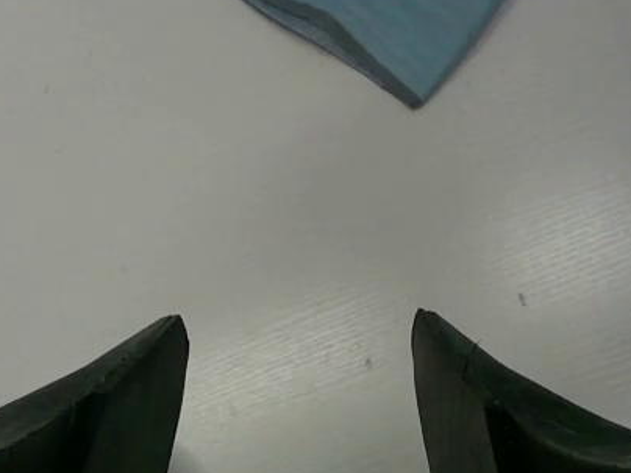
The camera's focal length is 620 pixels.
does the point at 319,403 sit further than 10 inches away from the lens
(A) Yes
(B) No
A

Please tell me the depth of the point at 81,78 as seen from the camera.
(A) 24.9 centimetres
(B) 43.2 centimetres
B

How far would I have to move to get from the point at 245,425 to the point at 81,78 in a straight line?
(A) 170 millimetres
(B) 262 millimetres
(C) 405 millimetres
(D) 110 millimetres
B

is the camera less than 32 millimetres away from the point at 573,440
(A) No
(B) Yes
A

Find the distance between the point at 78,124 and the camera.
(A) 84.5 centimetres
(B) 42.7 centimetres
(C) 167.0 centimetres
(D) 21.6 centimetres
B

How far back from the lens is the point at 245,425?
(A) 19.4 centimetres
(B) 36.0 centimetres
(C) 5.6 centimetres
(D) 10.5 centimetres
B

